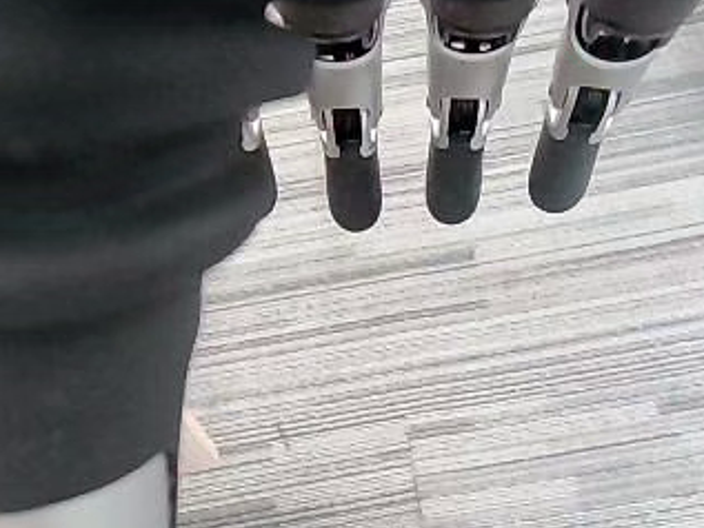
Which is closer to the camera if you compare point x=101, y=189 and point x=216, y=362? Point x=101, y=189.
Distance from point x=216, y=362 to point x=267, y=238? Approximately 15.2 cm.
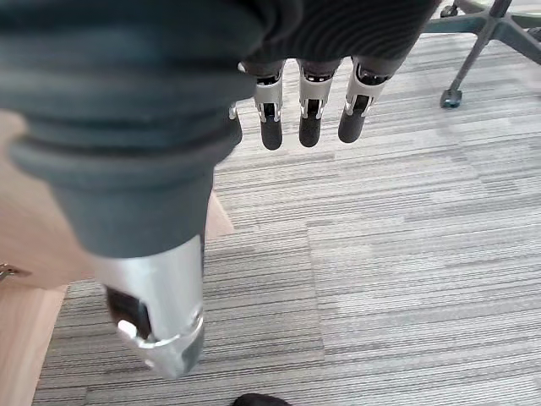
Which is closer to the camera if you compare point x=434, y=221 and point x=430, y=14? Point x=430, y=14.
Distance from point x=268, y=52 to point x=430, y=14? Approximately 4.8 cm.
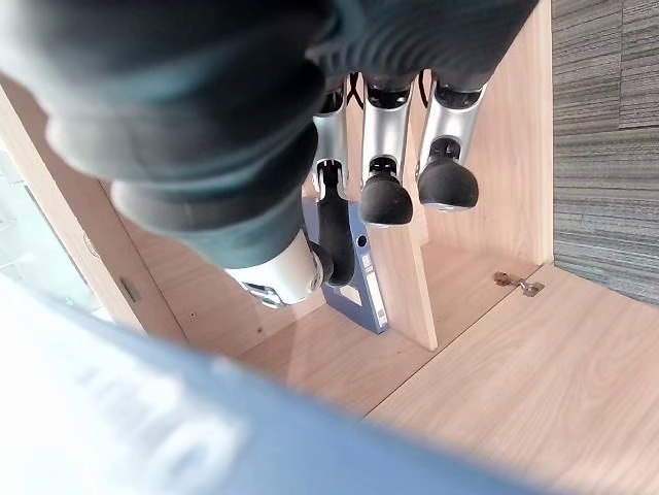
Which is closer to the camera if you compare point x=281, y=310 and point x=649, y=422? Point x=649, y=422.
Distance from point x=649, y=422 to point x=498, y=237? Approximately 32.6 cm.
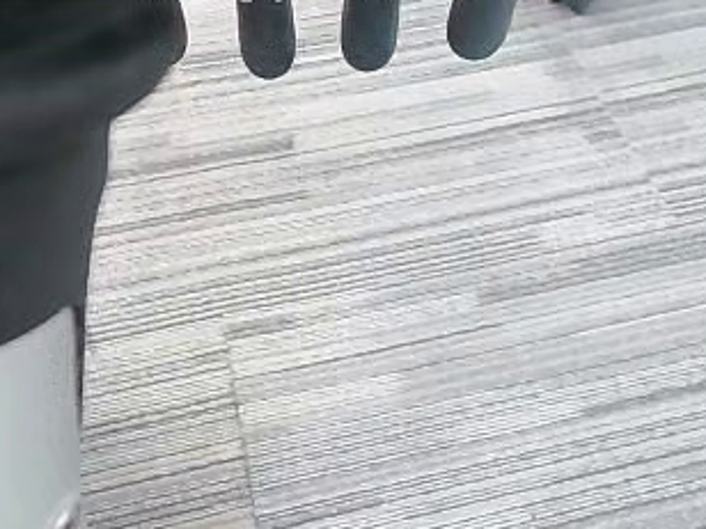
Which is closer to the camera if you compare point x=113, y=440 and point x=17, y=248? Point x=17, y=248.
Distance from point x=60, y=417 to point x=289, y=243? Approximately 56.4 cm.
